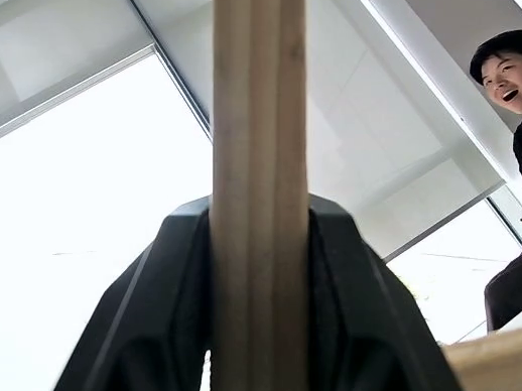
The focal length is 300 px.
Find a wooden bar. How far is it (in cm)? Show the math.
Location: (261, 200)
Edge pixels: (214, 170), (305, 170)
Apparent size = 305 - 214 = 91 px
Actual size ≈ 2.2 cm
Distance from the camera = focal length × actual size / apparent size = 300 × 2.2 / 91 = 7.3 cm
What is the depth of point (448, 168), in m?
1.635
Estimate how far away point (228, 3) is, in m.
0.078
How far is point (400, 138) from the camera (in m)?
1.655
